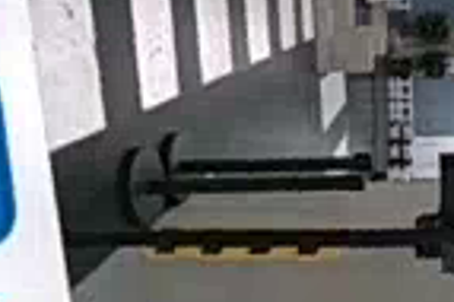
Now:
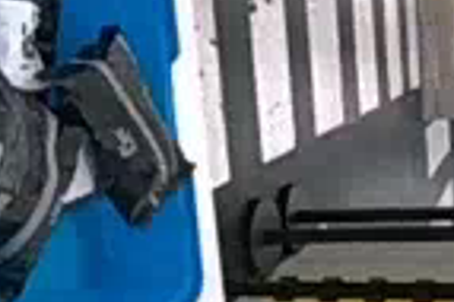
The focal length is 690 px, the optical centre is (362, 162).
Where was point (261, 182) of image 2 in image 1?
[142, 131]
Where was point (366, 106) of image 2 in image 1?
[257, 56]
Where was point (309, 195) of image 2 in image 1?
[194, 145]
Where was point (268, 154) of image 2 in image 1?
[148, 102]
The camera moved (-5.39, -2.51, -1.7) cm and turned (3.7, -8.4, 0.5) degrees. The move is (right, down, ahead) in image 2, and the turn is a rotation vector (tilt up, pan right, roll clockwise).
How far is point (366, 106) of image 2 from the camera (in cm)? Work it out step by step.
Match in image 1: (257, 56)
Lens distortion: small
Corrected for the turn = (257, 56) rotated by (-3.7, 8.4, -0.5) degrees = (359, 103)
Disparity in x = 359 - 366 = -7 px, too small to triangulate
Depth by eye ≈ 459.5 cm
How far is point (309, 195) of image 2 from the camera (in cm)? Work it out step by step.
Match in image 1: (194, 145)
Lens distortion: small
Corrected for the turn = (194, 145) rotated by (-3.7, 8.4, -0.5) degrees = (298, 191)
Disparity in x = 298 - 309 = -11 px
Pixels from centre = 298 - 362 = -64 px
Depth = (focal length · move right - pixels from centre · move ahead) / disparity = (690 · (-5.39) - (-64) · (-1.7)) / (-11) = (-3719.1 - 108.8) / (-11) = -3827.9 / (-11) = 348.0 cm
